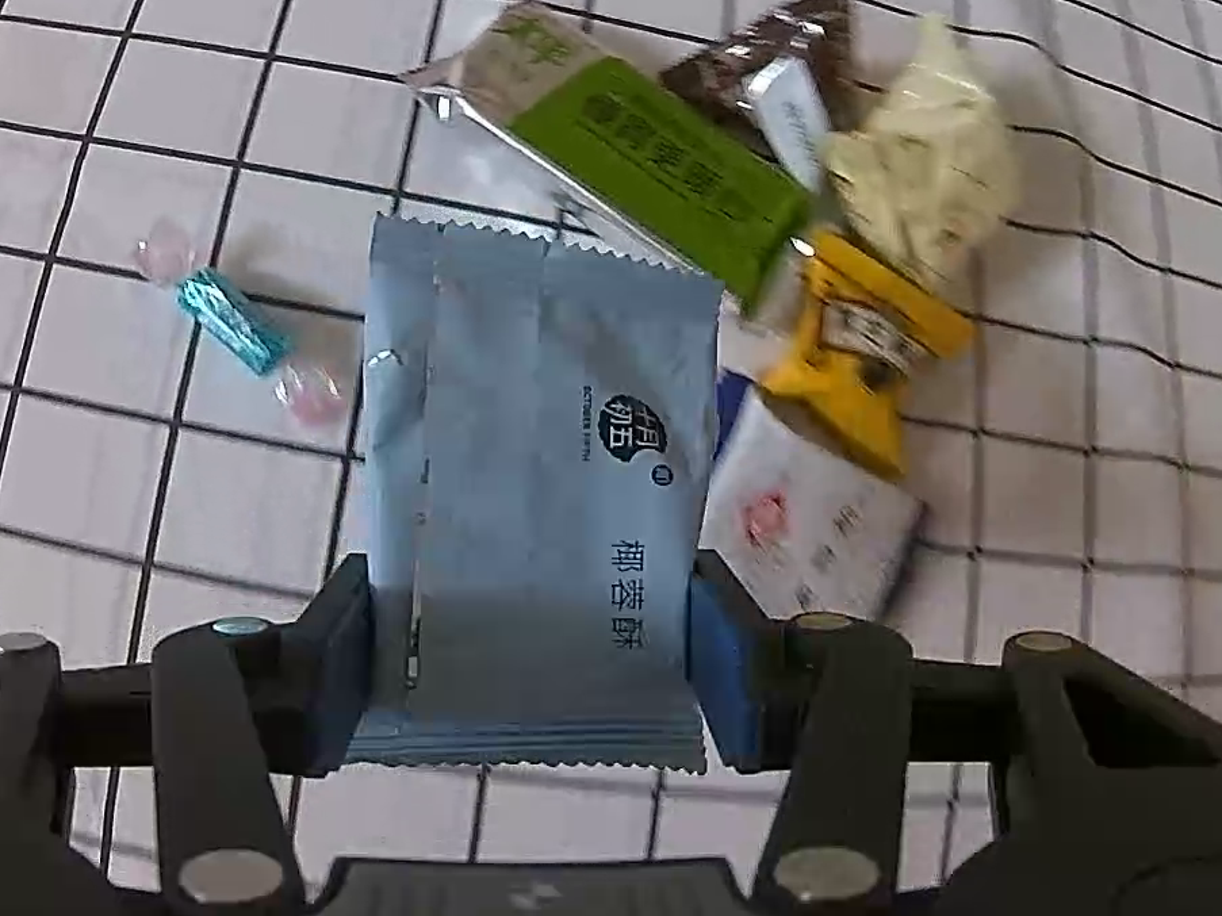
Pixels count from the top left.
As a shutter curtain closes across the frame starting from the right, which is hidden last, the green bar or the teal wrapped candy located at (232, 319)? The teal wrapped candy.
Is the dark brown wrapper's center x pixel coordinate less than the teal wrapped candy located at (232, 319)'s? No.
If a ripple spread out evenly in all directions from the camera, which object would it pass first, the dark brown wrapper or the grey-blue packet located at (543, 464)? The grey-blue packet.
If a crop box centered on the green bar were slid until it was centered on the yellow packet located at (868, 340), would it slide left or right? Right.
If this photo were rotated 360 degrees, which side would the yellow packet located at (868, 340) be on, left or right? Right.
